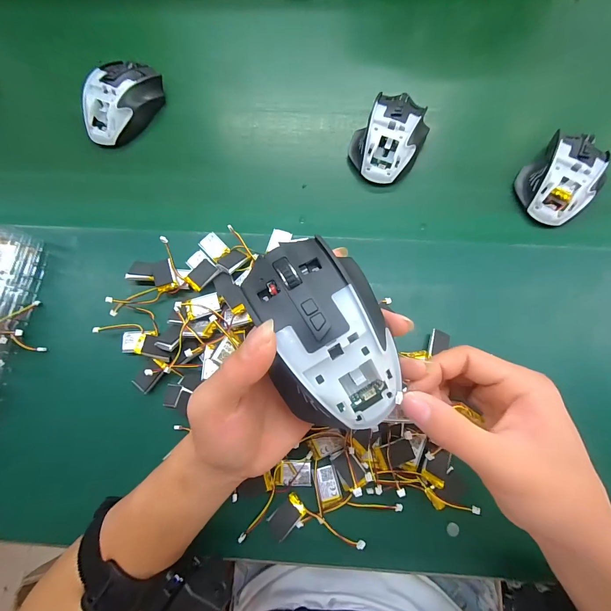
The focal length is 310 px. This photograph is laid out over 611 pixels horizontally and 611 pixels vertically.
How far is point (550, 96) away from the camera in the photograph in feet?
2.772

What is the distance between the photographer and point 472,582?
1.212 ft

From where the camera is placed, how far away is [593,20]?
0.684 meters

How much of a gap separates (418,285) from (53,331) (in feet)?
1.227

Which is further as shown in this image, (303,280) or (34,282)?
(34,282)

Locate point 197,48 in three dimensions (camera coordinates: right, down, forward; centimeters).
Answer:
(-17.8, -42.4, 51.6)

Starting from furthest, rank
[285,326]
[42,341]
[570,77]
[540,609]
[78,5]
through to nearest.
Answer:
1. [570,77]
2. [78,5]
3. [42,341]
4. [540,609]
5. [285,326]

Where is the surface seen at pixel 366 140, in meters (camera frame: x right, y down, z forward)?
(0.067, -0.180, 0.342)

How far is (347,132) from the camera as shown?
0.380 metres

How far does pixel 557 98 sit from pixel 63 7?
3.631 ft

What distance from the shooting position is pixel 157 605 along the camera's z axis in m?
0.224

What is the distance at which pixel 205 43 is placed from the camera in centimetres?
51.3

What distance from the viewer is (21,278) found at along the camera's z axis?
1.041 ft

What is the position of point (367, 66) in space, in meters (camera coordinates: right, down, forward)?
(0.124, -0.477, 0.626)

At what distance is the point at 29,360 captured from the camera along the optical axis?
312 mm

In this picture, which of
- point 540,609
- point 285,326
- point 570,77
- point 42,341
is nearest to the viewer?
point 285,326

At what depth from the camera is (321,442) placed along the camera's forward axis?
276mm

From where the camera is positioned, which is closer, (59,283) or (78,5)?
(59,283)

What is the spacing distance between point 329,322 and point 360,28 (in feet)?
2.163

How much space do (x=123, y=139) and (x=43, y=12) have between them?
32.2 centimetres

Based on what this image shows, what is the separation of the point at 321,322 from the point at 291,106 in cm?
36.0

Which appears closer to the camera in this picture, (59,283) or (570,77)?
(59,283)

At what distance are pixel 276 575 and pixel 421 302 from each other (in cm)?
33.9
